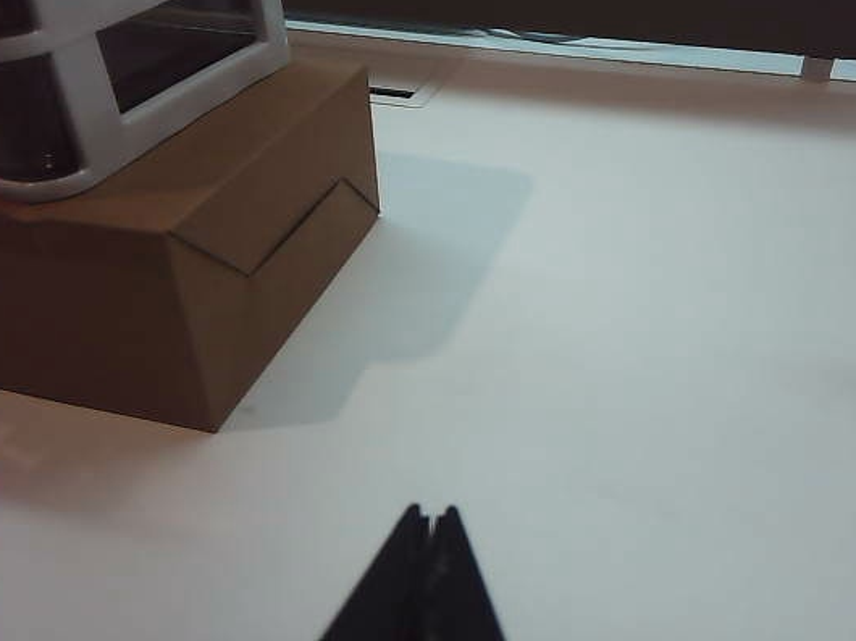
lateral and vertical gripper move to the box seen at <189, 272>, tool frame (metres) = left: 0.102, down: 0.056
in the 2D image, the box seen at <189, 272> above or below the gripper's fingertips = above
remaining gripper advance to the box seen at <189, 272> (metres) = 0.147
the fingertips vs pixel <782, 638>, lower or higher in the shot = higher
